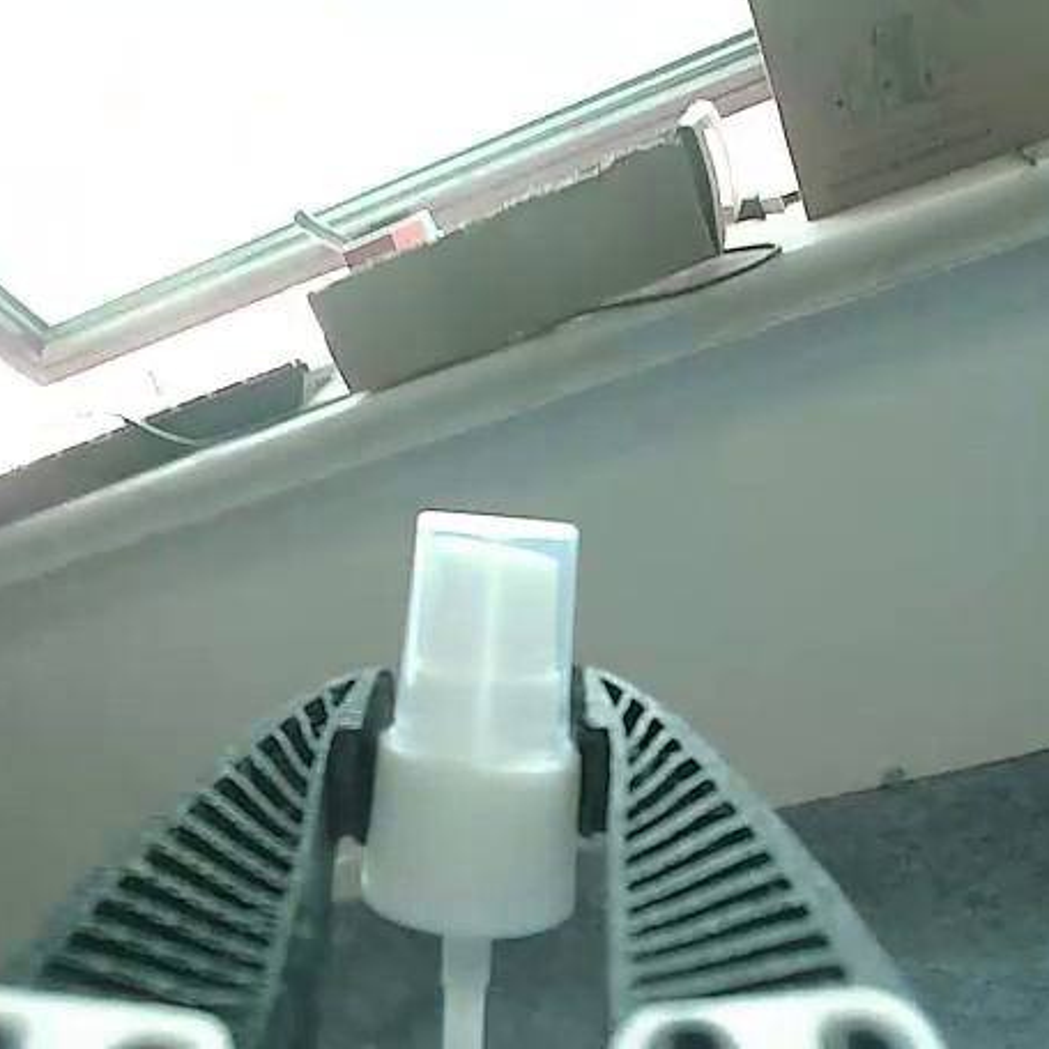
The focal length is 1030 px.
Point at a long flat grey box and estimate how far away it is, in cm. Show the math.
Location: (518, 256)
Edge pixels: (329, 351), (709, 191)
Apparent size = √((709 - 329)² + (351 - 191)²) = 412 px
Actual size ≈ 17.3 cm
Distance = focal length × actual size / apparent size = 1030 × 17.3 / 412 = 43.2 cm
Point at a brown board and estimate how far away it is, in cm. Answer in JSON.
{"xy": [978, 49], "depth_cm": 40.4}
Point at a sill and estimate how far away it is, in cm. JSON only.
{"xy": [932, 226], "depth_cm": 39.3}
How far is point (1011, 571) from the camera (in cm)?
46.3
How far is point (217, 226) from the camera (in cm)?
92.4
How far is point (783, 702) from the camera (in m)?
0.505
